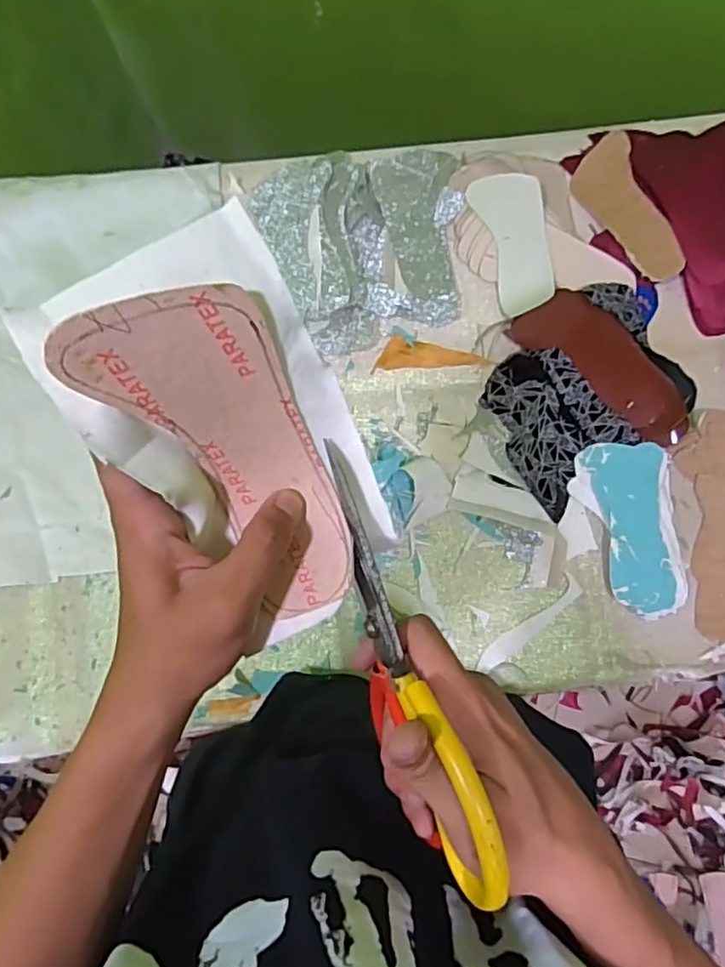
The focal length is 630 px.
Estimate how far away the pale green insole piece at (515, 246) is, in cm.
67.0
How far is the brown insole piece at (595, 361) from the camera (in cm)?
64.5
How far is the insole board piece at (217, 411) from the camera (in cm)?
25.9
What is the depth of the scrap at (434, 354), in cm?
67.6
